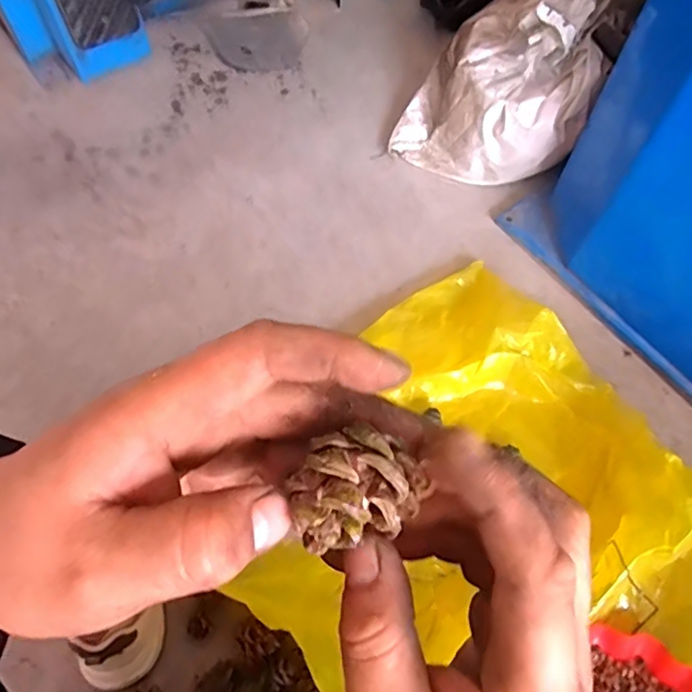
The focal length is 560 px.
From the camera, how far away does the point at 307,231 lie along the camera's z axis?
3.153 ft

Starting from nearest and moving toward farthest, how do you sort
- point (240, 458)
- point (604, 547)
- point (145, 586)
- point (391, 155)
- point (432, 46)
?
point (145, 586) → point (240, 458) → point (604, 547) → point (391, 155) → point (432, 46)

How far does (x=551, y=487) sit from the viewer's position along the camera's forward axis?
17.9 centimetres

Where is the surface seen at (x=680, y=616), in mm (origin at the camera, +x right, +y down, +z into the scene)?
(427, 345, 686)

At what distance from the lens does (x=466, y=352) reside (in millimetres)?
844

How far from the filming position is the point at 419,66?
1205 millimetres

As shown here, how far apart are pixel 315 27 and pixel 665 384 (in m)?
1.04

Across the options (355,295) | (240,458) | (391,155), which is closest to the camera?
(240,458)

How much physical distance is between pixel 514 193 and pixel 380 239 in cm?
28.7

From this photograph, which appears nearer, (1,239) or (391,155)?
(1,239)

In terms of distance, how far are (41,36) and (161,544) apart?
1280 mm

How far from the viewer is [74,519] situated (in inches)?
6.18

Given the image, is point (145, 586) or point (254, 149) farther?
point (254, 149)

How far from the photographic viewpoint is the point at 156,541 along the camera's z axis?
0.498 ft

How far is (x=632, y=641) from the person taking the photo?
0.67 metres

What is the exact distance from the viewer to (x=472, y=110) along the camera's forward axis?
3.211ft

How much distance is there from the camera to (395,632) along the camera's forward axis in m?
0.17

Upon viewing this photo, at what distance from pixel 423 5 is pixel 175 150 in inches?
26.07

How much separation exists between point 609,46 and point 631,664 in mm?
882

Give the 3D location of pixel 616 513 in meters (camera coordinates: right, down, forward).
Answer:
(0.363, 0.224, 0.727)

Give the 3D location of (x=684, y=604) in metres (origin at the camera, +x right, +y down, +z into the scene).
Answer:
(0.436, 0.332, 0.692)

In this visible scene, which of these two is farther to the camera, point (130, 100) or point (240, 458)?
point (130, 100)

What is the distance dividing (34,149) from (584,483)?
3.699ft
